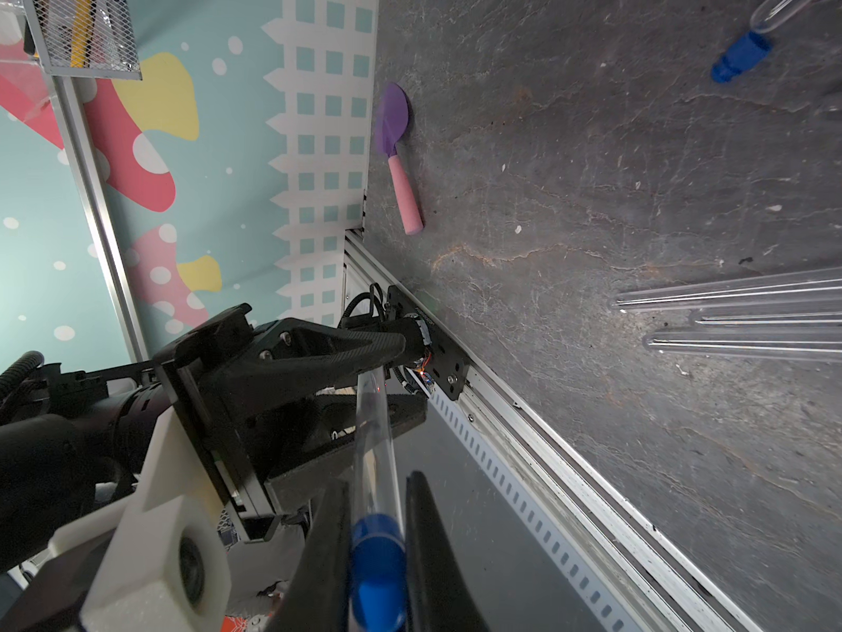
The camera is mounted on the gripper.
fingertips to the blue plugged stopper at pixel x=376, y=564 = 30 millimeters
